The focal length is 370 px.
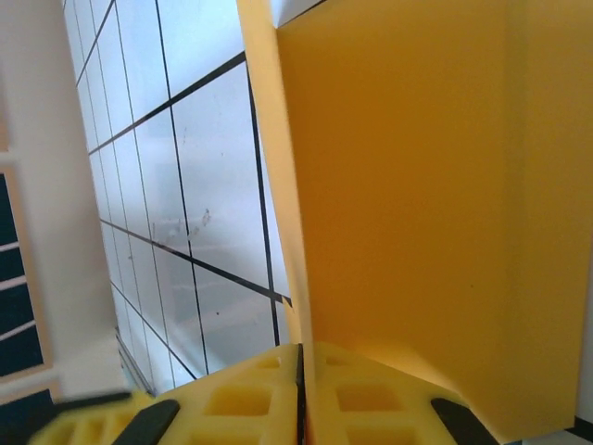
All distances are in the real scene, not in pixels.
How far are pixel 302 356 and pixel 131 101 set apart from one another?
0.29 meters

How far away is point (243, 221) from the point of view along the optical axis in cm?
17.2

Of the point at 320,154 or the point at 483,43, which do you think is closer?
the point at 483,43

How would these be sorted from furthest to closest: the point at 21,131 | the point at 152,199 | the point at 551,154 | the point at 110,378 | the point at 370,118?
the point at 110,378 → the point at 21,131 → the point at 152,199 → the point at 370,118 → the point at 551,154

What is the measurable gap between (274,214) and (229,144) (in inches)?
1.80

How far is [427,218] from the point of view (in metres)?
0.09

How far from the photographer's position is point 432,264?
9.0cm

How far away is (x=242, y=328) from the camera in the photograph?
0.19m

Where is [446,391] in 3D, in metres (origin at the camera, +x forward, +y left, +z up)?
(0.065, -0.027, -0.030)

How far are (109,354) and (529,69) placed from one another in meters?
0.72

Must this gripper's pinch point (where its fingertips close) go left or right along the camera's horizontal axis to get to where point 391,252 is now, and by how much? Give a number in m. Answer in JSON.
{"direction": "right", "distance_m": 0.024}

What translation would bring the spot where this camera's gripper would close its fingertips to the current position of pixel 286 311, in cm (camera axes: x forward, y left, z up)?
(6.1, 0.6, -0.1)

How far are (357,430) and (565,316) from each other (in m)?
0.05

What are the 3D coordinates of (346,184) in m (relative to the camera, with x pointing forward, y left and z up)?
(0.110, -0.015, 0.012)

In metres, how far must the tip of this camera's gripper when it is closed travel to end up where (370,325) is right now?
0.03

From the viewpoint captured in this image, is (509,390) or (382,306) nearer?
(509,390)

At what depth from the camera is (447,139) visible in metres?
0.08

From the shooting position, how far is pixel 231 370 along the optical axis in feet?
0.24

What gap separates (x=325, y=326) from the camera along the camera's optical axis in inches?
5.09

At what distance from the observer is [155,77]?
240 millimetres

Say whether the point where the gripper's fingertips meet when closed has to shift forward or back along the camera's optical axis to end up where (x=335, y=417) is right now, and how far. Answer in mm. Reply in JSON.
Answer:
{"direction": "back", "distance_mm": 35}

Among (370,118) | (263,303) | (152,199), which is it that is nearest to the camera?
(370,118)

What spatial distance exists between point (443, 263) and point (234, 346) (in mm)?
150

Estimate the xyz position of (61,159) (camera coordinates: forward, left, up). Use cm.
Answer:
(56.7, 36.7, 10.4)

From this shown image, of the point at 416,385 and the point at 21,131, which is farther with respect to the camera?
the point at 21,131

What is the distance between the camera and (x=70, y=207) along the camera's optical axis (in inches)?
22.80

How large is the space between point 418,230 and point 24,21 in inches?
26.79
